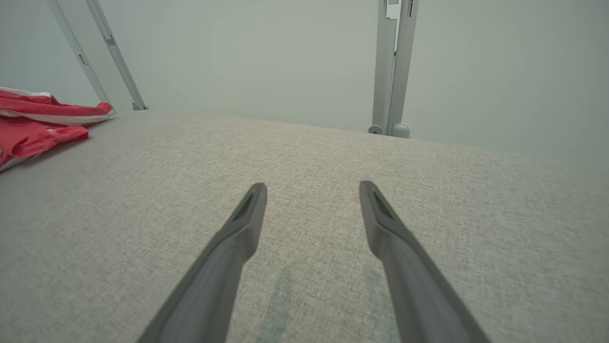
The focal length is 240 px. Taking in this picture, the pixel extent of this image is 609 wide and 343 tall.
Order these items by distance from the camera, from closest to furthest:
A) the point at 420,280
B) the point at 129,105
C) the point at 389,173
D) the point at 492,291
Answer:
1. the point at 420,280
2. the point at 492,291
3. the point at 389,173
4. the point at 129,105

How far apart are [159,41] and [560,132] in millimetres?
1094

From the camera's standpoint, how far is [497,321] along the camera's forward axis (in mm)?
104

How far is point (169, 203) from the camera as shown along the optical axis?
197 mm

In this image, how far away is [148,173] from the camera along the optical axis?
0.243m

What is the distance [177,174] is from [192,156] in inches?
1.40

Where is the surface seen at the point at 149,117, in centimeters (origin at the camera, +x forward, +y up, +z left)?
(42.5, 9.8, 28.2)

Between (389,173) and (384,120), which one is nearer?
(389,173)

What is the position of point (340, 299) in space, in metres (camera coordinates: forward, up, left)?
(0.121, -0.066, -0.019)

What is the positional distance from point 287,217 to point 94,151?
1.030ft

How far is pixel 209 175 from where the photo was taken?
22.9 cm

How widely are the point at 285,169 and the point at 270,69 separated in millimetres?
505

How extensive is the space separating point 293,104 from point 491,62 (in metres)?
0.450

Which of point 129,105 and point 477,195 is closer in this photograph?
point 477,195

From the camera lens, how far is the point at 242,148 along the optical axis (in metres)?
0.272

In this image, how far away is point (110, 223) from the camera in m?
0.185

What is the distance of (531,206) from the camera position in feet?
0.530

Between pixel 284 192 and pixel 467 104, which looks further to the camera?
pixel 467 104

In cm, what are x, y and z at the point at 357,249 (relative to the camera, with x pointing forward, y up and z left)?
(14.4, -4.8, -3.3)

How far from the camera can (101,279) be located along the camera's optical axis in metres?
0.143

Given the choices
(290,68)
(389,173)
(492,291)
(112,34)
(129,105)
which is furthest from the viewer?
(129,105)

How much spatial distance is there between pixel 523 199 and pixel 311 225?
0.519 ft

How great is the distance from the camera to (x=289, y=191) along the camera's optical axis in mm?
195
